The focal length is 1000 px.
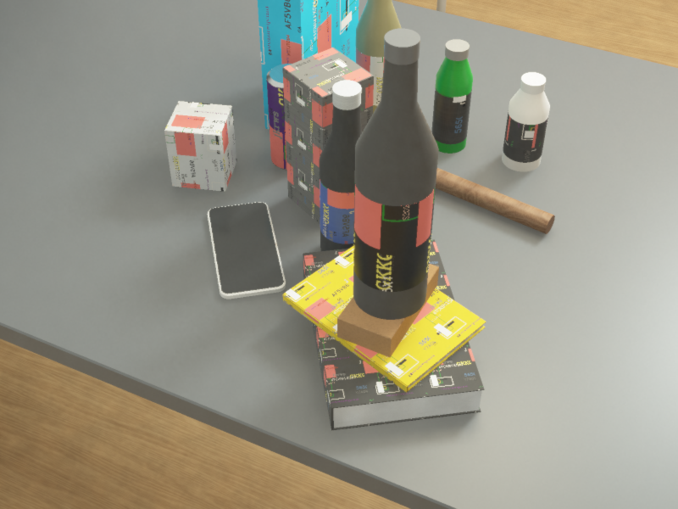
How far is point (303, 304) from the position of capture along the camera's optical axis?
1.06 m

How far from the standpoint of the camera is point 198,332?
1.09m

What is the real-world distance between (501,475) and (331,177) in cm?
36.0

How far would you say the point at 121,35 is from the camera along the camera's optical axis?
1.55 meters

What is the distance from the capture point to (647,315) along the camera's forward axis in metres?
1.11

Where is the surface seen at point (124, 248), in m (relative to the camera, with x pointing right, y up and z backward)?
(-0.258, 0.007, -1.194)

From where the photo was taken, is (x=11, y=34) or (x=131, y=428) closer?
(x=11, y=34)

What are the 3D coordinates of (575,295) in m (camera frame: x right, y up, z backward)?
(0.270, -0.047, -1.137)

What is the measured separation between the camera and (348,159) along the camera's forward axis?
1067mm

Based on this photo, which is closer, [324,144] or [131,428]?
[324,144]

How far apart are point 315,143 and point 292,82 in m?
0.07

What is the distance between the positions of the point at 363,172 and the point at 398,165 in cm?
3.8

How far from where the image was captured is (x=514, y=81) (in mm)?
1459

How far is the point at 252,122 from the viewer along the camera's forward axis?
138.4cm

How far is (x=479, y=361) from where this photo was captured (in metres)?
1.06

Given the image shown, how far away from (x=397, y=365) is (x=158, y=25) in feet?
2.70

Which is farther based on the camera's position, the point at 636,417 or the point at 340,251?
the point at 340,251
